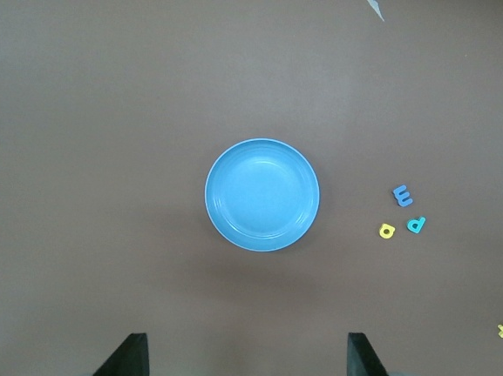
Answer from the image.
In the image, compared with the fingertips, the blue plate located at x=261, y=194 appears higher.
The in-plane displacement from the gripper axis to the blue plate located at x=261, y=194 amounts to 0.007 m left and 0.056 m up.
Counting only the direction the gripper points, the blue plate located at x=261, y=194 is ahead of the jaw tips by 0.443 m.
